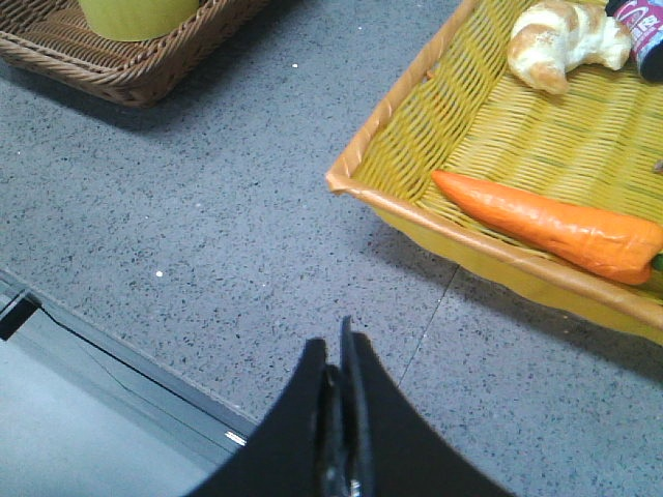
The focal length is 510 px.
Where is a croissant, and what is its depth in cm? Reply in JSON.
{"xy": [557, 35], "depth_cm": 40.8}
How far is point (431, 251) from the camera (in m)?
0.323
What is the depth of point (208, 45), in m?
0.456
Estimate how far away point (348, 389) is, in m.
0.092
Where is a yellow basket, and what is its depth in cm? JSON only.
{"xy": [585, 147], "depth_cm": 39.8}
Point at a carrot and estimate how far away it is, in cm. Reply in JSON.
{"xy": [615, 245], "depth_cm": 29.4}
